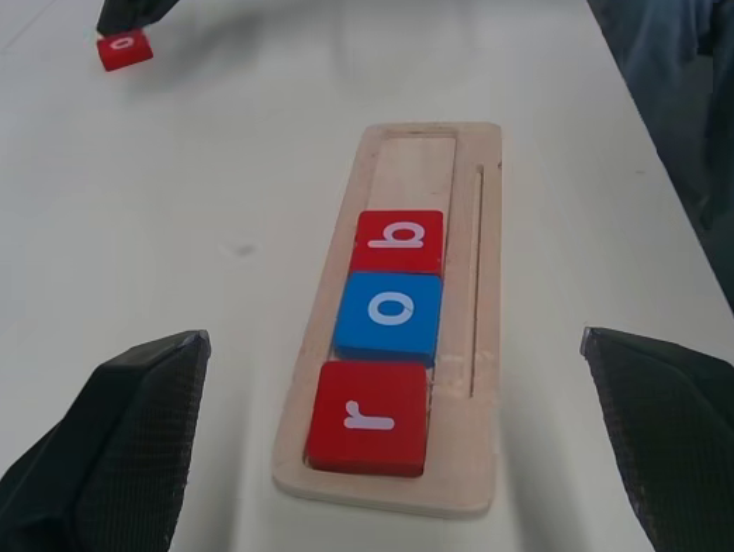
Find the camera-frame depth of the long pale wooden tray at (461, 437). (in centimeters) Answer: 13.9 centimeters
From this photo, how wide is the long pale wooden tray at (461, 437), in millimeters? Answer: 57 millimeters
